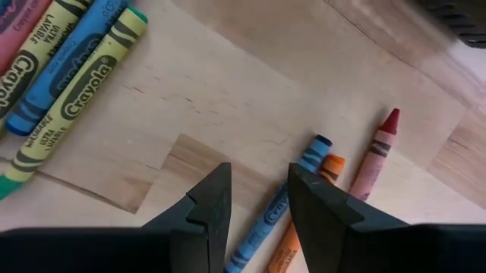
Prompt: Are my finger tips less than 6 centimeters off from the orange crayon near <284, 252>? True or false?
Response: True

